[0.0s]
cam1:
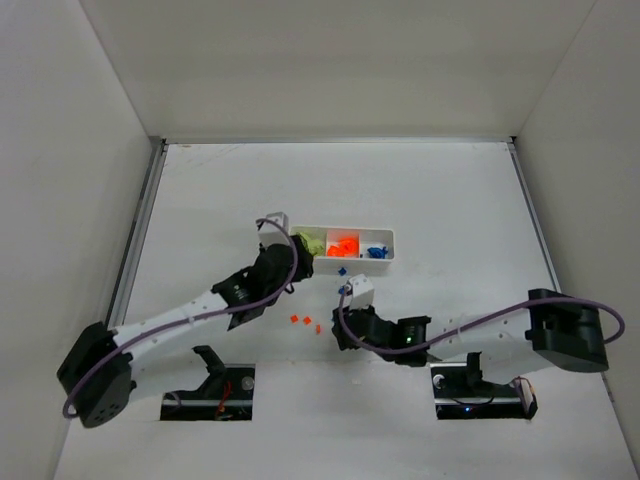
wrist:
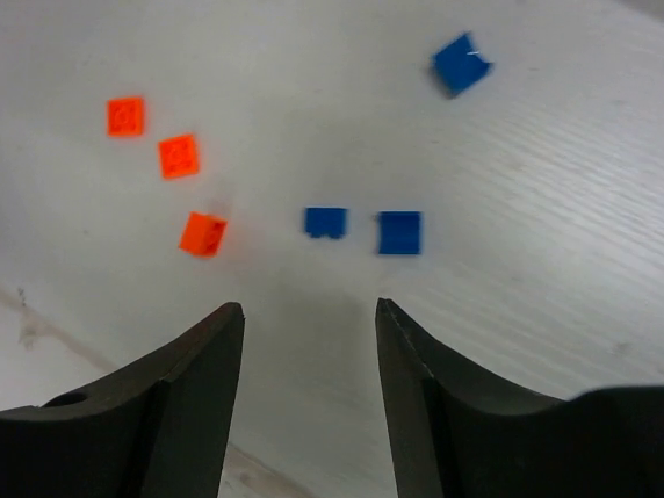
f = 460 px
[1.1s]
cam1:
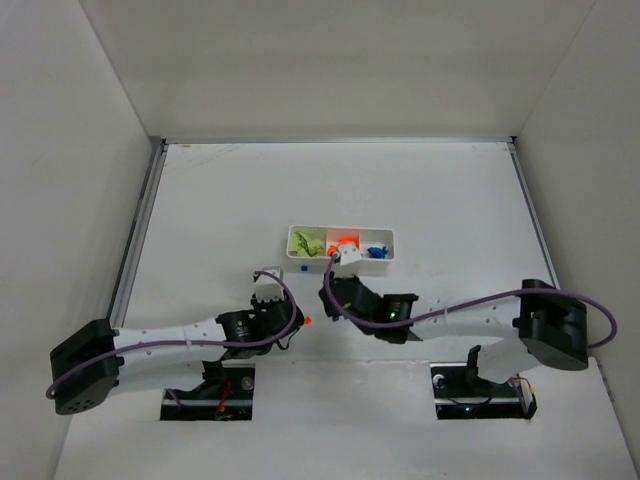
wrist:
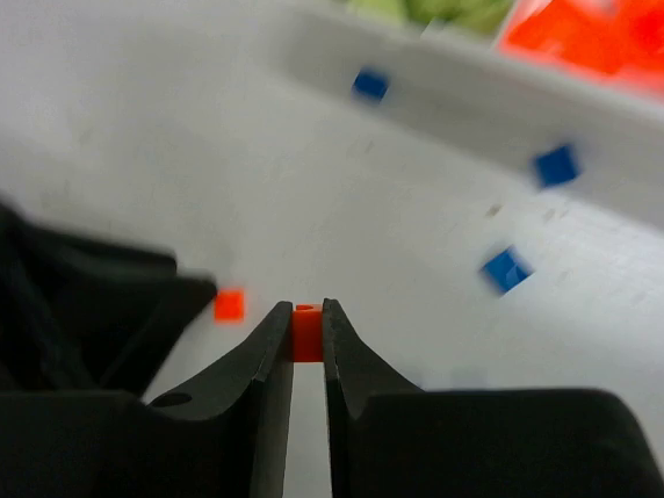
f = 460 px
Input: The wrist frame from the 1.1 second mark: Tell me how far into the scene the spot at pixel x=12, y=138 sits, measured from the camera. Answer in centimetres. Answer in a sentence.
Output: I'd estimate 31.1 cm.
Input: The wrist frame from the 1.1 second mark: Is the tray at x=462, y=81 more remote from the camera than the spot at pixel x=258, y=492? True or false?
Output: True.
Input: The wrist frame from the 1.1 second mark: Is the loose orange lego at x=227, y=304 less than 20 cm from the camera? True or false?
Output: False.
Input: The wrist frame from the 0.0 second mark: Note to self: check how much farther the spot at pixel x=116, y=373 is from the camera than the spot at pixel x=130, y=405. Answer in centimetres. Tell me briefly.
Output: 2.1 cm more distance.
